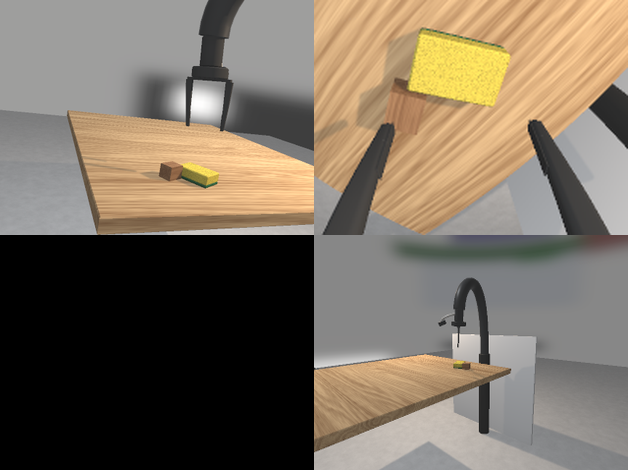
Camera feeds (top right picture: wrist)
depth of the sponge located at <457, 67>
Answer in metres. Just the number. 0.229
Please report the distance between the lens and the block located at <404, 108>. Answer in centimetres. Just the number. 24.0
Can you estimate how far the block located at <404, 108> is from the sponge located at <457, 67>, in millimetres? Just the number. 63
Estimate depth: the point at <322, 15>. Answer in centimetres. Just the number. 21.3
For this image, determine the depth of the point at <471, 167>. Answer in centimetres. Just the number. 33.1
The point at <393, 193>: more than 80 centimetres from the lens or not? No.
